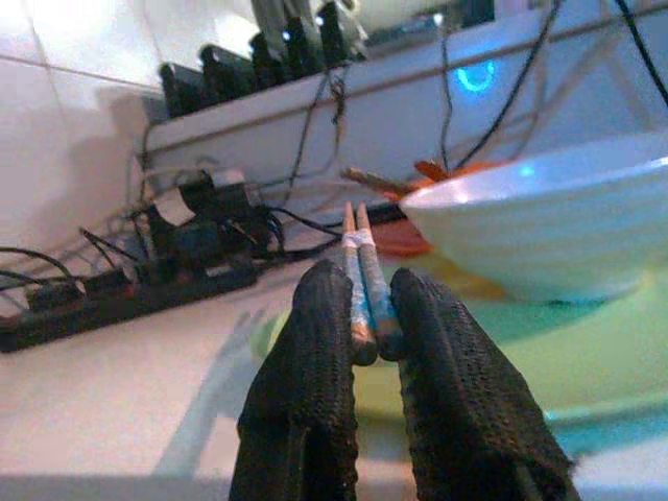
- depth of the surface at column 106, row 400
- 23.9 cm.
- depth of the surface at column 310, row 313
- 7.9 cm.
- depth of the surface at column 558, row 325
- 19.0 cm.
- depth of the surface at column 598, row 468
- 11.9 cm.
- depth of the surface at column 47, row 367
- 33.6 cm.
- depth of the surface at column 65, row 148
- 64.5 cm.
